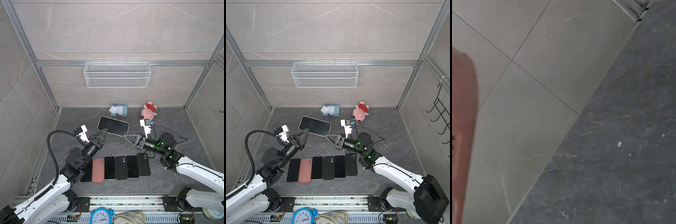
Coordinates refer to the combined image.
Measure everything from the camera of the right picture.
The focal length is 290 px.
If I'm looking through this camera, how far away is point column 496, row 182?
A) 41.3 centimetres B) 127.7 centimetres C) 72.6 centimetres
C) 72.6 centimetres
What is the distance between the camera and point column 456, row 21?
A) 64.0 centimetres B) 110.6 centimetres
A) 64.0 centimetres
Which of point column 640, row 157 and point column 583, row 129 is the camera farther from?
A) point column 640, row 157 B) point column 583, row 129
B) point column 583, row 129
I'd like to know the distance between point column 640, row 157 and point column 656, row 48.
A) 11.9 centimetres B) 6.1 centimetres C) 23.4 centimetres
C) 23.4 centimetres
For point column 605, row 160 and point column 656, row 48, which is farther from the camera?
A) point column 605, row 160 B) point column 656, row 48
B) point column 656, row 48
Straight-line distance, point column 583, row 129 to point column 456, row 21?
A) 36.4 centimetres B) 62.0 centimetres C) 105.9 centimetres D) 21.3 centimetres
A) 36.4 centimetres
